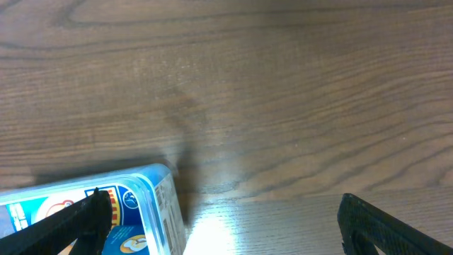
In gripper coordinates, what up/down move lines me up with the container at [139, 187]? Down: 51 millimeters
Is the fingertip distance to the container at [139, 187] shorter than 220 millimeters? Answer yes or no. Yes
